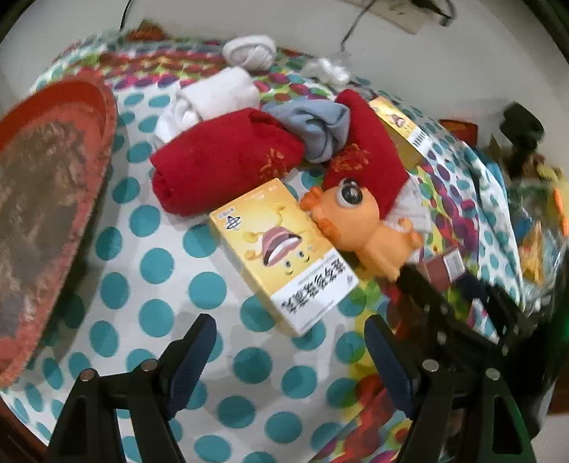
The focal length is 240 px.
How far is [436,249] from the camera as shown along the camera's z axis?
20.1 centimetres

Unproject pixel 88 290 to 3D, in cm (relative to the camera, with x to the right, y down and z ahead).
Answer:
(-13.4, 3.6, 11.6)

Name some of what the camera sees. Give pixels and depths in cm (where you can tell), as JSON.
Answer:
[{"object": "orange toy", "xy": [363, 228], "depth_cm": 13.7}, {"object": "grey sock", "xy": [320, 127], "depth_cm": 15.0}, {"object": "worn red tray", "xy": [36, 201]}, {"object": "yellow box", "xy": [285, 250], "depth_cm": 13.0}]

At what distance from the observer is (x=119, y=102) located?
0.586 ft

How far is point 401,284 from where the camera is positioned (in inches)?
6.40

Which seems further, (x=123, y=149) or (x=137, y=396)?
(x=123, y=149)

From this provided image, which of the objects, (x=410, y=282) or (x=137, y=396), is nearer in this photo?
(x=137, y=396)

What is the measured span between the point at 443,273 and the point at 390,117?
0.554ft

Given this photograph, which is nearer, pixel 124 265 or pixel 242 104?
pixel 124 265

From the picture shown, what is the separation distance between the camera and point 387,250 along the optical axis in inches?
5.40

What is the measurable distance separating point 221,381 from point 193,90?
0.195m

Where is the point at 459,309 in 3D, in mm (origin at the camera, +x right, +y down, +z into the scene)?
(164, 70, 168)

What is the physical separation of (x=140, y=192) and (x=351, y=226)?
0.490ft

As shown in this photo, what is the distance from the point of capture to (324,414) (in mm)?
116

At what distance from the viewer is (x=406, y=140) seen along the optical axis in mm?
209

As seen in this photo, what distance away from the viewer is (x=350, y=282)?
132 mm

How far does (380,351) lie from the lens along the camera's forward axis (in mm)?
85

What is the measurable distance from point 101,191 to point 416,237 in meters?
0.229
